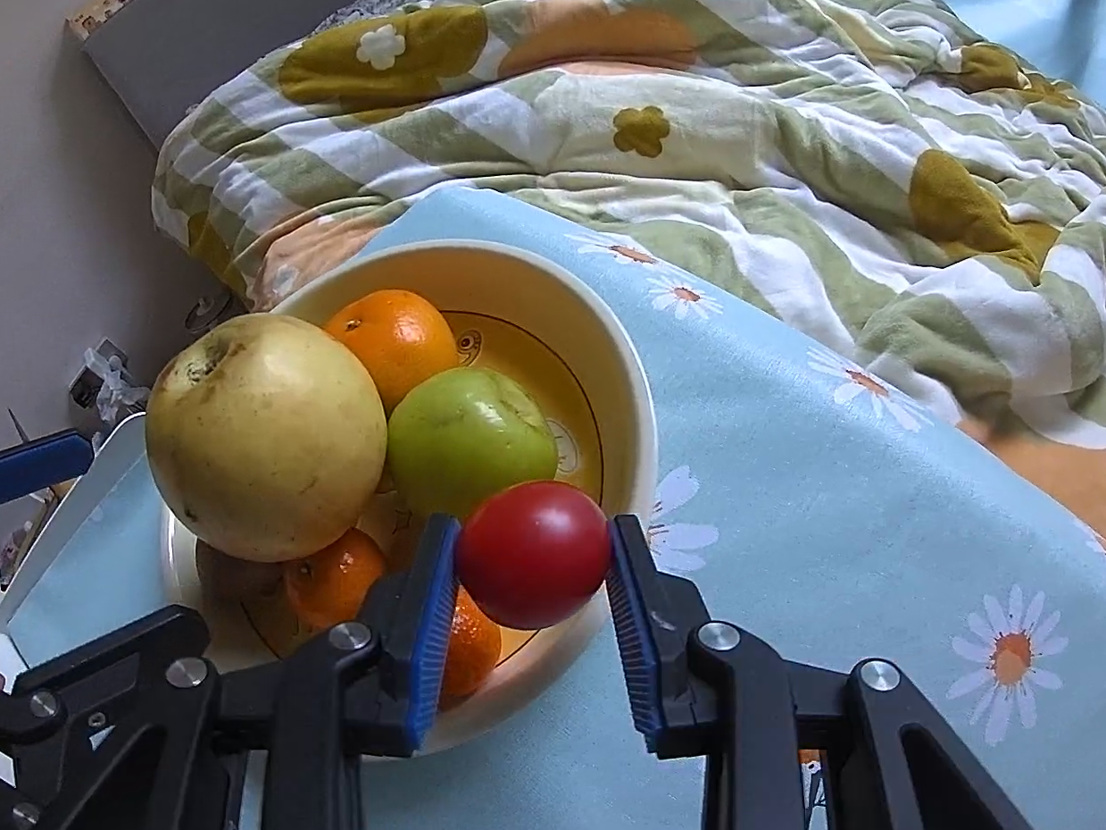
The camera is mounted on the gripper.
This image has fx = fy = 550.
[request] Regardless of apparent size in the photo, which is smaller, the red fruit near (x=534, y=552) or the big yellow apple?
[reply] red fruit
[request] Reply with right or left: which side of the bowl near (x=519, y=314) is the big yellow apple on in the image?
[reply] left
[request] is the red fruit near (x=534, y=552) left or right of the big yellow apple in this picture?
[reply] right
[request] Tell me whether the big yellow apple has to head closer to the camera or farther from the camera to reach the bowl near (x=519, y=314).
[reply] farther
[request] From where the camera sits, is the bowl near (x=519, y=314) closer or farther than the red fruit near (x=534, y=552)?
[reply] farther
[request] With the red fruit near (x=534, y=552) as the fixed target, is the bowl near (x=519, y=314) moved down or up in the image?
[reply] down
